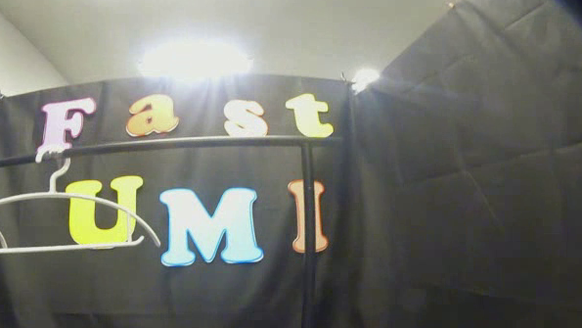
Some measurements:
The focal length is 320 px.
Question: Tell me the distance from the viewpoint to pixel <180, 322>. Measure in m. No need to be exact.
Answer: 0.76 m

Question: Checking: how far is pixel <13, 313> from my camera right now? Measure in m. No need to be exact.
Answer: 0.59 m

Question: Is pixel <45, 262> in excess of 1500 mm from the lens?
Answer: No

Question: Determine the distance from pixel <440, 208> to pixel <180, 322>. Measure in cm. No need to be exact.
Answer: 83 cm

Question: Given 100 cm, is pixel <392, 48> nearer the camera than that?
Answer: No

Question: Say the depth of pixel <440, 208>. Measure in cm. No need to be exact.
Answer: 76 cm

